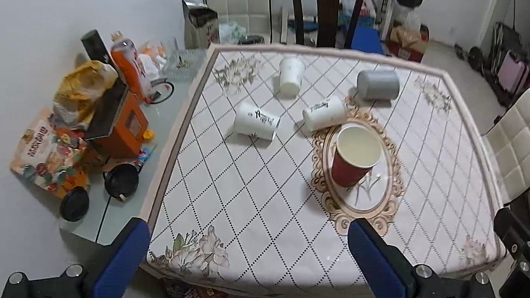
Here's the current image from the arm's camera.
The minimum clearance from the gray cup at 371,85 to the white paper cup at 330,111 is 11cm.
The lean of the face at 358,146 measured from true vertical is 85°.
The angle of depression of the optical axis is 55°.
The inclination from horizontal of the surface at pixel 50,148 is 55°.
